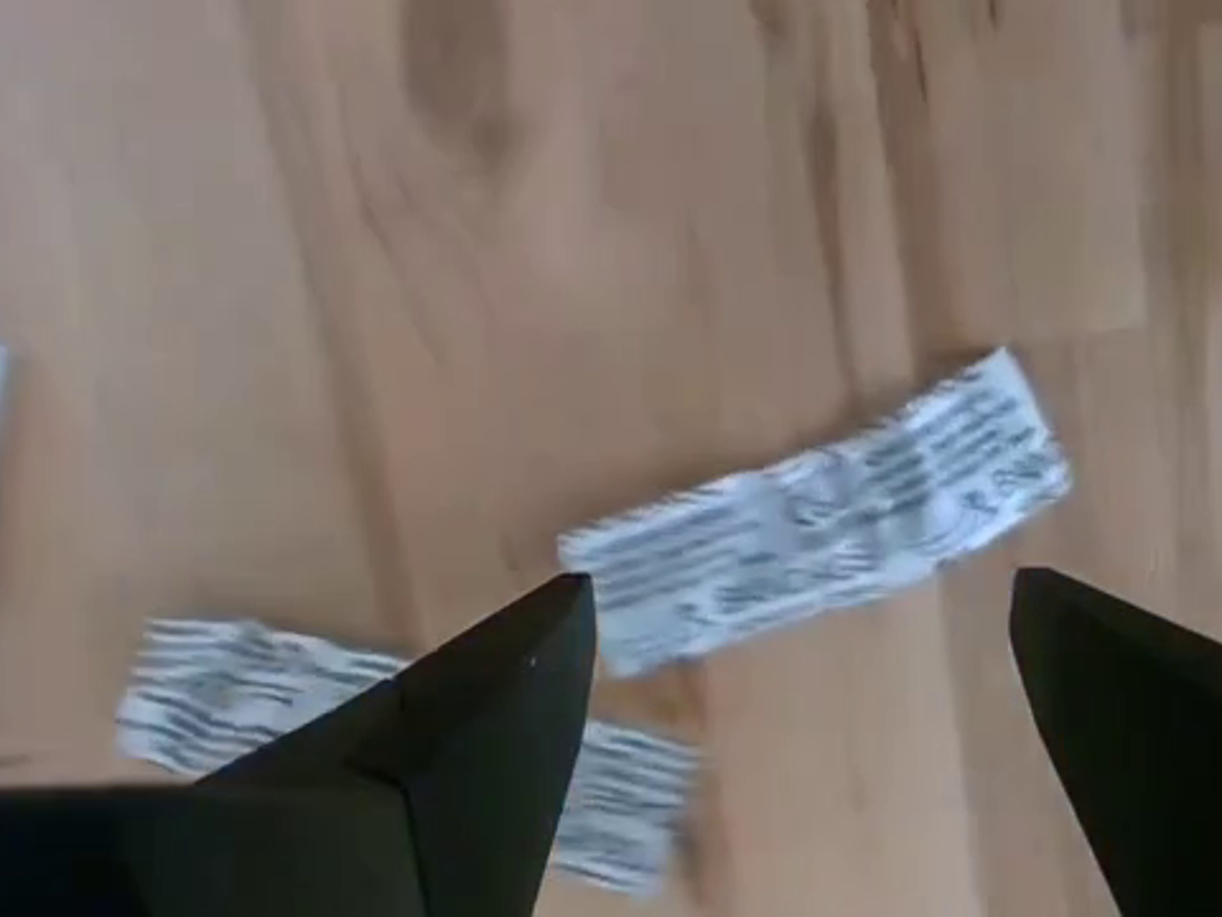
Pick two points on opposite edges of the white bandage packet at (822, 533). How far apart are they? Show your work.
Real size ≈ 2.7 cm
Endpoints: (791, 458), (852, 604)
Size in the image = sqrt((852 - 791)^2 + (604 - 458)^2) = 158 px
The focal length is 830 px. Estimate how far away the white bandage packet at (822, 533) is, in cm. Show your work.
Depth = focal length * real size / size in the image = 830 * 2.7 / 158 = 14.2 cm
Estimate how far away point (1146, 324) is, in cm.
14.4
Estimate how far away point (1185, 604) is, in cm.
15.0
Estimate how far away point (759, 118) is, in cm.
13.3
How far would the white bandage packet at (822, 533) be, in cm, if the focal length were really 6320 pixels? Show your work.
Depth = focal length * real size / size in the image = 6320 * 2.7 / 158 = 108.0 cm
